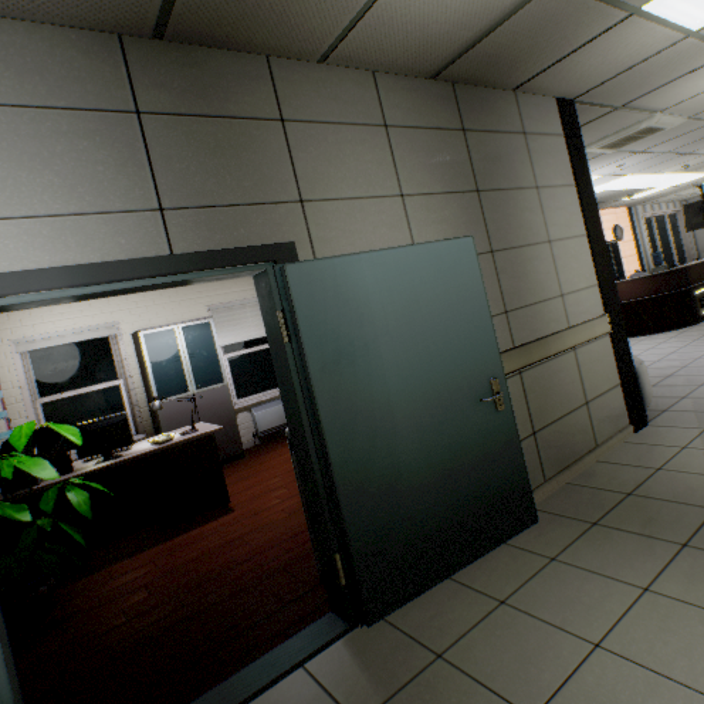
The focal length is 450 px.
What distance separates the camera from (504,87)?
3786 mm

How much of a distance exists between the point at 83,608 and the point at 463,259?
3837mm

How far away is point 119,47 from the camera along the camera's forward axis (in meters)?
2.09

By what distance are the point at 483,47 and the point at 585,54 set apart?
1088 millimetres

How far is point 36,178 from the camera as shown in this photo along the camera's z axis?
73.1 inches

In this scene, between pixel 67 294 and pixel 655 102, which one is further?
pixel 655 102

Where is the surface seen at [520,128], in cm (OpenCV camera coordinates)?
(146, -196, 396)

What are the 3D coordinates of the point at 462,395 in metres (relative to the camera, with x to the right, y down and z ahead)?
(0.70, 0.27, 3.00)

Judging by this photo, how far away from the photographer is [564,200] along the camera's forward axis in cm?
426

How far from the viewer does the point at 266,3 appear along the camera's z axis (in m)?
2.12

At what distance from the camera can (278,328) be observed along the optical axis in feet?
8.21

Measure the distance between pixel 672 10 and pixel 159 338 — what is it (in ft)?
20.6

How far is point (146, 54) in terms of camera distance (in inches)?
84.9

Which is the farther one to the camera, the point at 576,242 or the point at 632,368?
the point at 632,368

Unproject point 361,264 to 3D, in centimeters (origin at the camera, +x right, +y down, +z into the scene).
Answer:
(5, -52, 267)

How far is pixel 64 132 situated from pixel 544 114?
13.1 feet

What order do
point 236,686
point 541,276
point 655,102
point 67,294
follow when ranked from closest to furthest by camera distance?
1. point 67,294
2. point 236,686
3. point 541,276
4. point 655,102

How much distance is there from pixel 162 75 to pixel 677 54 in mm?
4389

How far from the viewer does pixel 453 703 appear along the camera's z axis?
2.04 metres

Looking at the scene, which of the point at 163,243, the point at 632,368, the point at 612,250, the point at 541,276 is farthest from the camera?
the point at 612,250

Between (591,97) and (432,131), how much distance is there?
2331 millimetres

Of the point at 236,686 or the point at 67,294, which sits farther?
the point at 236,686

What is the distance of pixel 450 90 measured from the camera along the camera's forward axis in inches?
137
